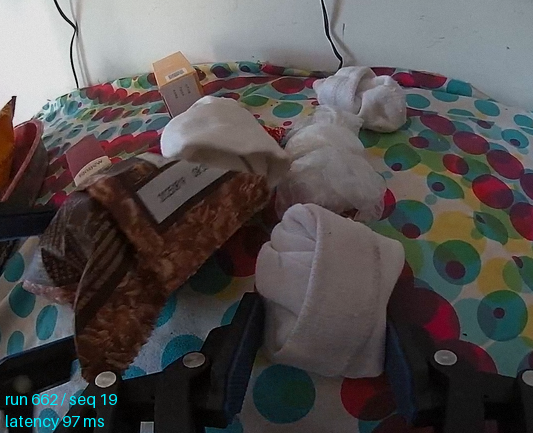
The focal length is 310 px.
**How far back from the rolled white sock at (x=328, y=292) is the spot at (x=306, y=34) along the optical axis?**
Approx. 15.6 cm.

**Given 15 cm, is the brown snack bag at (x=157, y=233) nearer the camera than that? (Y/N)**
Y.

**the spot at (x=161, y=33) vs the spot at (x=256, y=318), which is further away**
The spot at (x=161, y=33).

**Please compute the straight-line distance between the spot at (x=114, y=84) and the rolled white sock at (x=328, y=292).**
Approx. 39.3 cm.

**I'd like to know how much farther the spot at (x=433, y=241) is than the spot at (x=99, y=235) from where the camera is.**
Approx. 4.1 cm.

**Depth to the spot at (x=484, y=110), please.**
Approx. 19.5 cm.

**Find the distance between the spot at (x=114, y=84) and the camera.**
Approx. 34.4 cm.

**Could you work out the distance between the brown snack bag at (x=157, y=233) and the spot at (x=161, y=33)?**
Approx. 30.0 cm.

